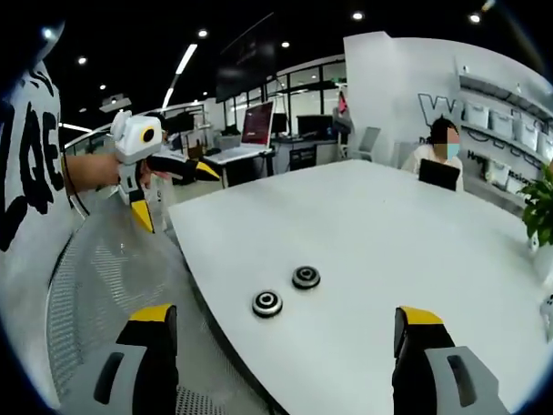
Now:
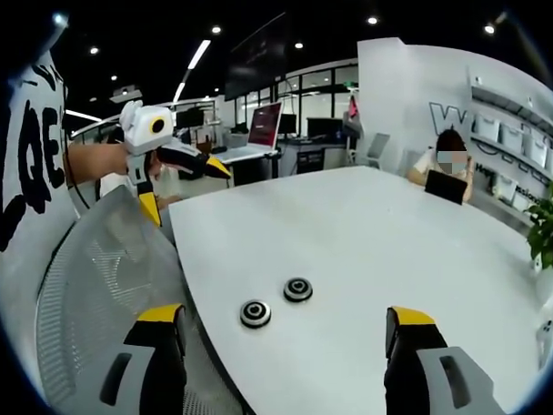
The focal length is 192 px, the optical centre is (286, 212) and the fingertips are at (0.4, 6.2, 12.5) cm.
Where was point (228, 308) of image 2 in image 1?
[240, 299]
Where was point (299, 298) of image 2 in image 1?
[308, 285]
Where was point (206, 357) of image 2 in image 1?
[219, 352]
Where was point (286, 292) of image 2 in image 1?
[294, 280]
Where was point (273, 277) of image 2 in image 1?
[279, 268]
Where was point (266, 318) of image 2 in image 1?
[278, 306]
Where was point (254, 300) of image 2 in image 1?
[265, 290]
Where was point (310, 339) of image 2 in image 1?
[322, 325]
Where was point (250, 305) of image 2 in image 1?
[262, 295]
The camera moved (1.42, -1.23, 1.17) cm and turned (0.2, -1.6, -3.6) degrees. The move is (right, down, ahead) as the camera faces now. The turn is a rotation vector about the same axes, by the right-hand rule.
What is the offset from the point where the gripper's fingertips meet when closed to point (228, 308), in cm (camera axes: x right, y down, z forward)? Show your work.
In image 1: (240, 299)
Lens distortion: too large to triangulate
Depth: about 25.5 cm
Right of the camera: about -8.7 cm
Down from the camera: about 14.3 cm
From the fingertips = (right, down, depth) - fingertips = (-8.7, 14.3, 25.5) - (0.4, 6.2, 12.5) = (-9.1, 8.1, 13.0) cm
Between the fingers? no
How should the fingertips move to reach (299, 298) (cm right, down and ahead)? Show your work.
In image 1: (308, 285)
Lens distortion: too large to triangulate
Depth: about 26.2 cm
Right of the camera: about 1.9 cm
Down from the camera: about 12.5 cm
From the fingertips = (right, down, depth) - fingertips = (1.9, 12.5, 26.2) - (0.4, 6.2, 12.5) = (1.5, 6.3, 13.7) cm
Between the fingers? no
